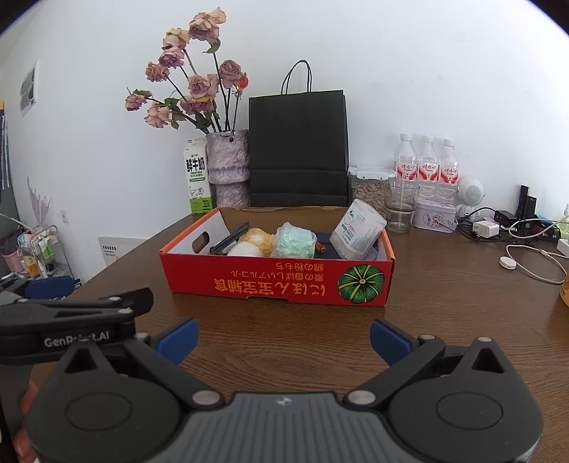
I want to know how far the point at (x=483, y=329) is from the camera. Round it.
11 inches.

how far behind the point at (x=157, y=257), depth-wise, is the point at (x=336, y=86)? Round it.
4 inches.

I'd like the distance from the camera to the point at (x=292, y=177). Round it.
26 inches.

Relative to the camera, is the point at (x=395, y=433) farther off than the point at (x=412, y=180)? Reply YES or NO.
NO.

